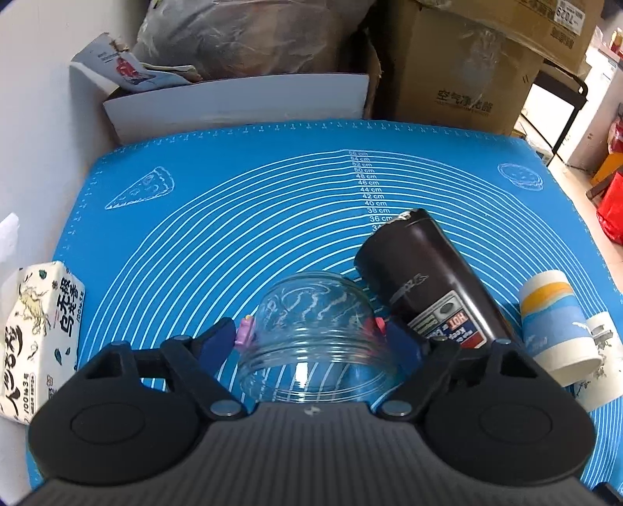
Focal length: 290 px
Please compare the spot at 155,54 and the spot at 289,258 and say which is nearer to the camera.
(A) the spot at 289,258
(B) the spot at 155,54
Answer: (A)
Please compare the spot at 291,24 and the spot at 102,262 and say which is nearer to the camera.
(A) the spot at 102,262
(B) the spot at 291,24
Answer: (A)
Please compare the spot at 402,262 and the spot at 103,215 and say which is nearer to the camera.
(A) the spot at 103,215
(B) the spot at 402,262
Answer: (B)
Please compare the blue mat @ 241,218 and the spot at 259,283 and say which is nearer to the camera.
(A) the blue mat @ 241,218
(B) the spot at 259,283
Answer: (B)
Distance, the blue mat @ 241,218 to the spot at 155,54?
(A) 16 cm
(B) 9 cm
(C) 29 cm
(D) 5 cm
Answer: (C)
